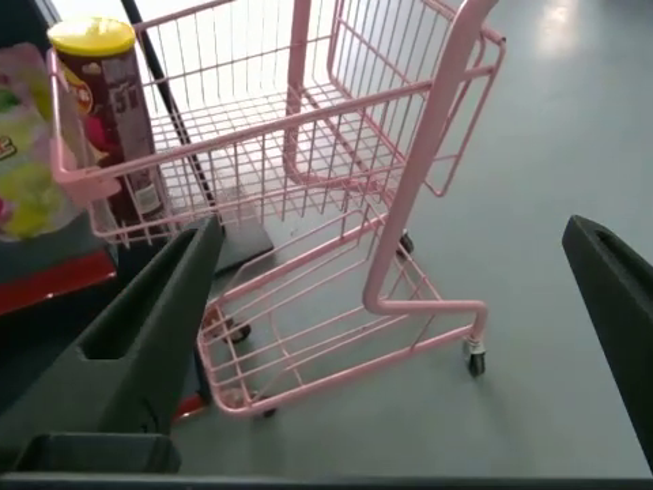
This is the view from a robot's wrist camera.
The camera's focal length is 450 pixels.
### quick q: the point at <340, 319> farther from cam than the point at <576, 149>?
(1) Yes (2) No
2

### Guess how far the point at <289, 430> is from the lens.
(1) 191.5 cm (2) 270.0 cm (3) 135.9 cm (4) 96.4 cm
4

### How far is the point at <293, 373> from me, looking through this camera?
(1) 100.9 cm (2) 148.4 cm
1

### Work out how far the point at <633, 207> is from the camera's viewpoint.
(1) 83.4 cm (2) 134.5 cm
2

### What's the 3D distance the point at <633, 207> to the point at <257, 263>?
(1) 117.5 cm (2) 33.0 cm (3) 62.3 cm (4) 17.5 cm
1

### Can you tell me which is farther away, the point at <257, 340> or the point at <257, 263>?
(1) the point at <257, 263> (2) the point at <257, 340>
1

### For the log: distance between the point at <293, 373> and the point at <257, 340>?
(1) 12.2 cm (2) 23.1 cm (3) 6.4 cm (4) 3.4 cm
1

